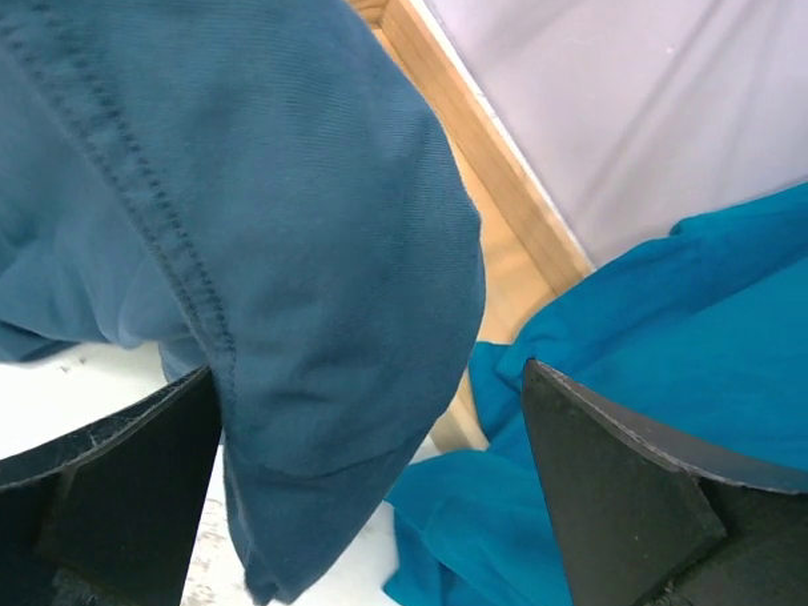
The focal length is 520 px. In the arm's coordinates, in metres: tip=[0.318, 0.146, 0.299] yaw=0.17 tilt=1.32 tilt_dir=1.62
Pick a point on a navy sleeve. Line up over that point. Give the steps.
Navy sleeve: pixel (289, 253)
Spot straight below the gripper: (373, 380)
Gap right in the picture ≈ -0.035 m
Gap up in the picture ≈ 0.013 m
Picture right, in the arm's axes = (cos(yaw), sin(yaw)) = (cos(0.17), sin(0.17)) = (0.986, 0.169)
Picture up, in the arm's axes = (-sin(yaw), cos(yaw)) = (-0.169, 0.986)
Move = gap right × picture right + gap up × picture up = -0.035 × (0.986, 0.169) + 0.013 × (-0.169, 0.986) = (-0.037, 0.007) m
Target = tip + move = (0.318, 0.146) + (-0.037, 0.007) = (0.281, 0.153) m
Distance to move = √((-0.037)² + 0.007²) = 0.038 m
Lined up before moving (within 0.02 m)? 0.038 ≥ 0.02, so no
